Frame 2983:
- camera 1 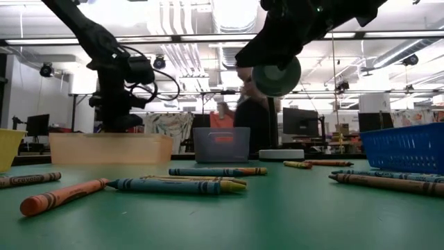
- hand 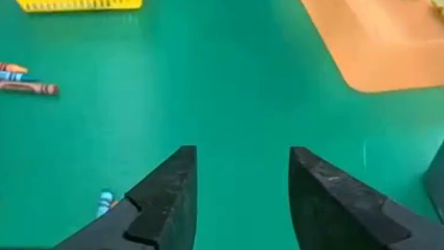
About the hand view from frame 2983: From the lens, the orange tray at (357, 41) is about 0.342m away.
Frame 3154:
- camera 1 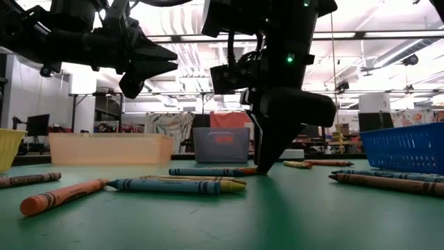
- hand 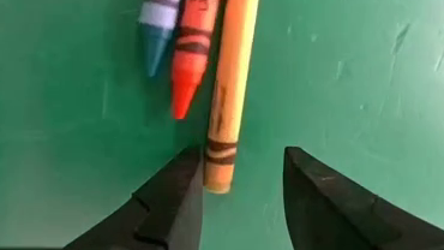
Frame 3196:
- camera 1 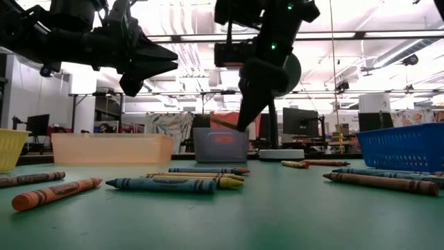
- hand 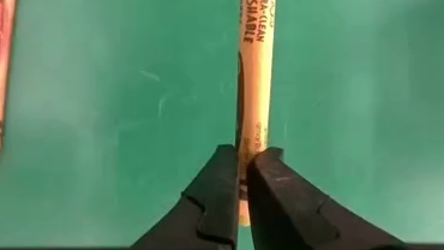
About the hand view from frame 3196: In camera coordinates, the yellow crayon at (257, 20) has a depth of 0.089m.
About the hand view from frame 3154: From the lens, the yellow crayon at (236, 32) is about 0.100m away.
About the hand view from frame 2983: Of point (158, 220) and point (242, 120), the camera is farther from point (242, 120).
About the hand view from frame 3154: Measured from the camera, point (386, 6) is 0.122m away.
